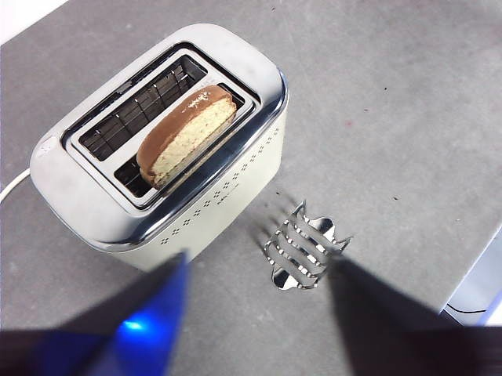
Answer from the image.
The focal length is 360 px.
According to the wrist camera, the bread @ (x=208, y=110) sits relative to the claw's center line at 2.9 cm up.
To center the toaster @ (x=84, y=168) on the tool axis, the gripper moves 15.9 cm to the left and 2.7 cm down.
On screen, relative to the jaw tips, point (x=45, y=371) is lower.
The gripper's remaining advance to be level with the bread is 18.8 cm.
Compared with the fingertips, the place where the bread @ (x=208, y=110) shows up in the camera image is higher.
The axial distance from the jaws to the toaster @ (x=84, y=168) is 20.1 cm.
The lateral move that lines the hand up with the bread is 4.1 cm to the left.
